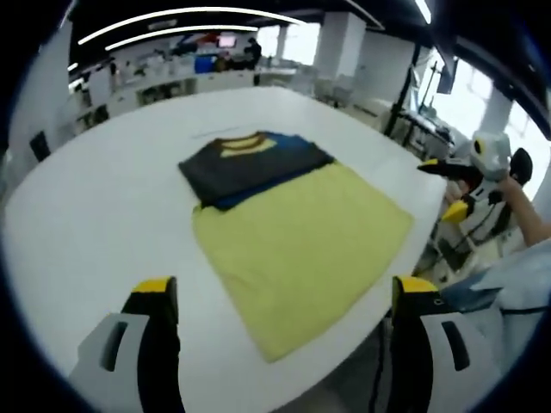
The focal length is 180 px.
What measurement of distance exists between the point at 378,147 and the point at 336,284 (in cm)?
54.8

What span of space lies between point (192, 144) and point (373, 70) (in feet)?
16.688

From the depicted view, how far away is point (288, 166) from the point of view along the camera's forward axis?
383 mm

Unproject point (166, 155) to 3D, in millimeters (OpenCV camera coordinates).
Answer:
(-285, -115, 373)

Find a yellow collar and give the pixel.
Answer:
(236,153)

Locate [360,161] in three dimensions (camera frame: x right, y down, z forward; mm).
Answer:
(216, -115, 470)

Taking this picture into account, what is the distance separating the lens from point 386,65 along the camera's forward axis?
3.029 meters

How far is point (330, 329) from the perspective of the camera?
17.2 cm

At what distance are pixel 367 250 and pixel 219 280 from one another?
220mm

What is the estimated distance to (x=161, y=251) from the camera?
8.27 inches

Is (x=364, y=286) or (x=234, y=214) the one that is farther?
(x=234, y=214)

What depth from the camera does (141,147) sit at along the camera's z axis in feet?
1.284

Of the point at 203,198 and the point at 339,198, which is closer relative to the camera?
the point at 203,198

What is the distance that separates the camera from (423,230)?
31.1 cm

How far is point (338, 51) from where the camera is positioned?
292.1cm

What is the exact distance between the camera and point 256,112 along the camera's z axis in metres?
0.642

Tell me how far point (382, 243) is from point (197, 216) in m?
0.306

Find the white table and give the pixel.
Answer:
(95, 206)

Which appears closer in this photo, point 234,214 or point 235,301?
point 235,301
